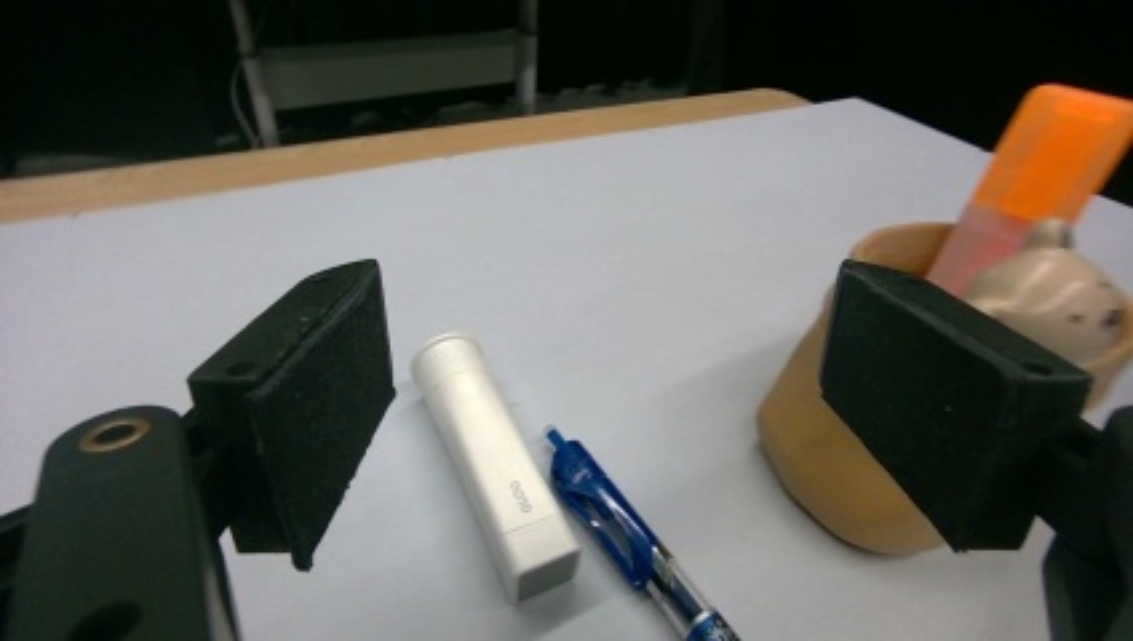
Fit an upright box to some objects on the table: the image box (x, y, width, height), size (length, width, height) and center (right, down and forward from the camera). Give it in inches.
white rectangular stick device: [412, 334, 168, 267], [3.5, 0.9, 0.9], [-1.0, 1.7, 7.2] in

